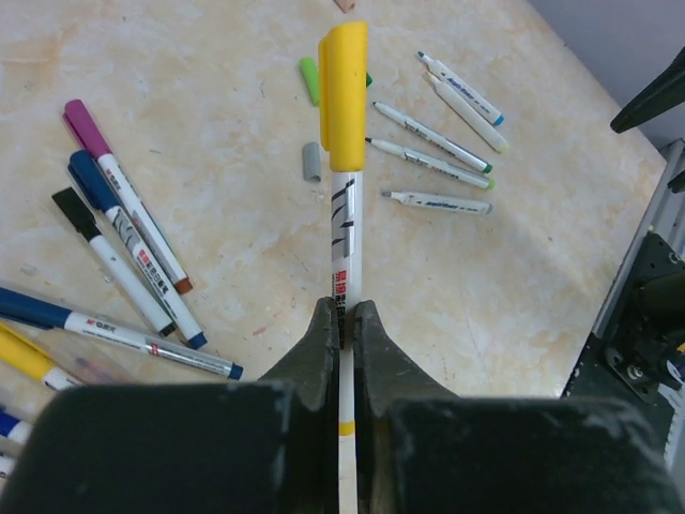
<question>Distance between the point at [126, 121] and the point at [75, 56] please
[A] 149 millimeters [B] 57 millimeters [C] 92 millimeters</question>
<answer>B</answer>
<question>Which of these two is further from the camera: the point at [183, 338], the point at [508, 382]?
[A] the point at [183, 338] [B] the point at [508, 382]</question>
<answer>B</answer>
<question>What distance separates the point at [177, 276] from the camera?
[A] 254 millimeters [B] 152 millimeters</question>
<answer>A</answer>
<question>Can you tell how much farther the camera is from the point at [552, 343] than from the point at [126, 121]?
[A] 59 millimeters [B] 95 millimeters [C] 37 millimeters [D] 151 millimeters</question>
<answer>B</answer>
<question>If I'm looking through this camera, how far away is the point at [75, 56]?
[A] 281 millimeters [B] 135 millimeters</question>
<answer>A</answer>
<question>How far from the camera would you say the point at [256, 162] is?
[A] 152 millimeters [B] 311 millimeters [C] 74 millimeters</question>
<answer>B</answer>
